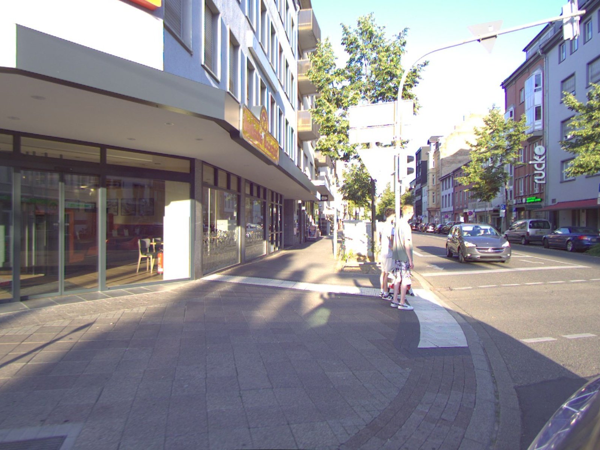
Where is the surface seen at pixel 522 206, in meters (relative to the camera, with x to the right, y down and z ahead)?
(20.67, -1.72, 36.29)

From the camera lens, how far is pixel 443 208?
237 ft

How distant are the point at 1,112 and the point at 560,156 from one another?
3680 centimetres

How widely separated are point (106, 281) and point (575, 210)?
3322 cm

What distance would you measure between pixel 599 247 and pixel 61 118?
22758 millimetres

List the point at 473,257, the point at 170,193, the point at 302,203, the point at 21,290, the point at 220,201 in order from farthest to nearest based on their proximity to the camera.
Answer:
the point at 302,203 > the point at 473,257 > the point at 220,201 > the point at 170,193 > the point at 21,290

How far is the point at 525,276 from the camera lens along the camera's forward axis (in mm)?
10684

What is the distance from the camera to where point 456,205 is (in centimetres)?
6297

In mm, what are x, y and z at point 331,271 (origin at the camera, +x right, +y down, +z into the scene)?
(884, 1281, 10699)

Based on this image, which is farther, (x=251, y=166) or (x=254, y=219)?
(x=254, y=219)

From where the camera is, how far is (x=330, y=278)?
959 centimetres

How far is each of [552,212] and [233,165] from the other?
32421 millimetres

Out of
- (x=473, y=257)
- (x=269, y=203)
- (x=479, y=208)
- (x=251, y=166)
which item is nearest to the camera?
(x=251, y=166)

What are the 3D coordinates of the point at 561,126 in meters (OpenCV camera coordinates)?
(20.97, -7.61, 31.48)

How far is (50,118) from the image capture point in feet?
17.3

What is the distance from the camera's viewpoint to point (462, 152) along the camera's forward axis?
235 feet

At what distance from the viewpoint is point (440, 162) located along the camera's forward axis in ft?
246

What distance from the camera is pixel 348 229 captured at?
1573 centimetres

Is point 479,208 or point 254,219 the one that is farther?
point 479,208

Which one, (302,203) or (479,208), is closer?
(302,203)

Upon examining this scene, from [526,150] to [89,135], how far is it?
4104 cm

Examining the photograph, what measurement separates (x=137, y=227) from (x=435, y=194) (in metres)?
73.5

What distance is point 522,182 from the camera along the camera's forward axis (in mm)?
38530
